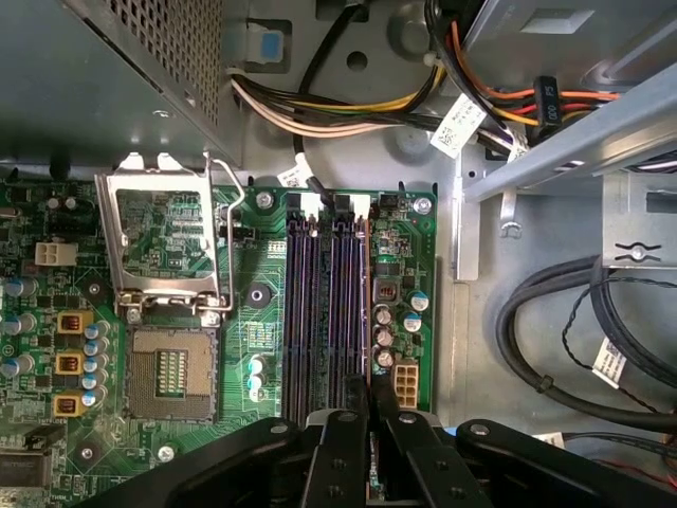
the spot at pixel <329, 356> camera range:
18.5 cm
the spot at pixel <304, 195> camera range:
17.6 cm
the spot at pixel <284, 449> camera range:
9.9 cm
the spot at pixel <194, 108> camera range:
13.4 cm
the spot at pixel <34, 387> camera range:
19.1 cm
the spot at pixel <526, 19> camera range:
13.4 cm
